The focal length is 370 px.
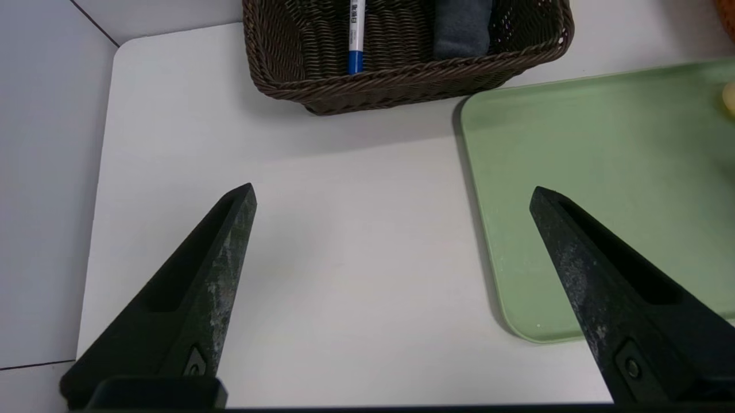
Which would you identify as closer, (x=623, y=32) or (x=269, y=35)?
(x=269, y=35)

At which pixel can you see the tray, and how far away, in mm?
(573, 172), 387 mm

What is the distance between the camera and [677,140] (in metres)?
0.388

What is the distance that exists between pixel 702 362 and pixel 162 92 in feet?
1.780

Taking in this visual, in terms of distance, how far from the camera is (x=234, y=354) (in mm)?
359

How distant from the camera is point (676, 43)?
0.429 m

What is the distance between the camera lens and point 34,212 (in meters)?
0.359

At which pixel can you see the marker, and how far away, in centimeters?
(356, 35), 39.9 centimeters

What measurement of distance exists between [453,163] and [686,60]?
0.974 ft

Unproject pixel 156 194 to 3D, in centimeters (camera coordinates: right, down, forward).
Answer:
(-24.1, -1.7, 42.2)

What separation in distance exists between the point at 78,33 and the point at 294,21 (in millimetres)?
258

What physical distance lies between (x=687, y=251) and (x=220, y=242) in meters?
0.432

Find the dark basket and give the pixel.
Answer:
[401, 85]

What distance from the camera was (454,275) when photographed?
1.201 ft

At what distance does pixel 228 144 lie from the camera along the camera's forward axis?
435mm

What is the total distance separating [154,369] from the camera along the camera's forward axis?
6.1 cm

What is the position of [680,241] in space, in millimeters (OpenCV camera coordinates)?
(304, 31, 355)

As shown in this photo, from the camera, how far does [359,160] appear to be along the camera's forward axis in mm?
414

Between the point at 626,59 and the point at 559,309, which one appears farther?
the point at 626,59
